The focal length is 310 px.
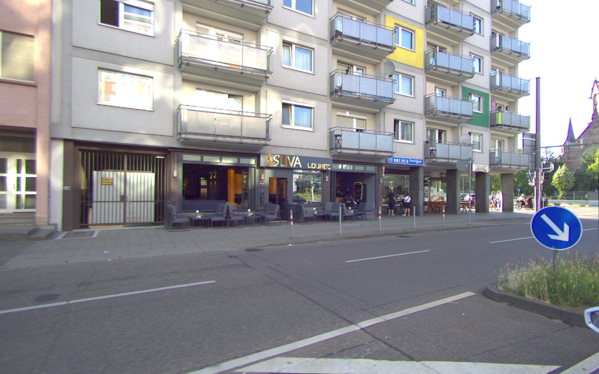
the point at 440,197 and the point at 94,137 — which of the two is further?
the point at 440,197

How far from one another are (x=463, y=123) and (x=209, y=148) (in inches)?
714

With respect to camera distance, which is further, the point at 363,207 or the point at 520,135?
the point at 520,135

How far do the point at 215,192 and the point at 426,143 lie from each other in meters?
14.6

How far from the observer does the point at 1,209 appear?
11281 millimetres

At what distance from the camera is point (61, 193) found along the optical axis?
10.8 meters

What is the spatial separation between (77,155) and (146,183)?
98.2 inches

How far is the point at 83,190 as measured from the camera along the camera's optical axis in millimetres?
14172

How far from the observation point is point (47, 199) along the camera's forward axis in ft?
34.7

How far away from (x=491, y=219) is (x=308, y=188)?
407 inches

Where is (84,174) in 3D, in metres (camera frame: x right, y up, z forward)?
(-9.92, 0.65, 14.00)

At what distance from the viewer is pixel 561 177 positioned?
5995 cm

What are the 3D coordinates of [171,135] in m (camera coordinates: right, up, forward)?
(-5.28, 2.11, 12.42)

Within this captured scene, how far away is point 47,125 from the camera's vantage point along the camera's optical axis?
34.3 feet

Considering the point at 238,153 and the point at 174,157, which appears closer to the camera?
the point at 174,157

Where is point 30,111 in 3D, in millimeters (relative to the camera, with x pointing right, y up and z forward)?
(-8943, 2478, 10135)

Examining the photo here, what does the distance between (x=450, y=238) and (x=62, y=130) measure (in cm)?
1389

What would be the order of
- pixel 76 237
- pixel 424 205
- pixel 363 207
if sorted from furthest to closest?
pixel 424 205
pixel 363 207
pixel 76 237

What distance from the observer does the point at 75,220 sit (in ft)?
37.4

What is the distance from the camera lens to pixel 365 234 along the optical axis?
11.4m

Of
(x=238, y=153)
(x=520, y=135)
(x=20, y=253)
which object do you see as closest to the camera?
(x=20, y=253)

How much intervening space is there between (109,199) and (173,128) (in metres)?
3.63

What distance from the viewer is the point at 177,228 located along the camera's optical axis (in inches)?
449
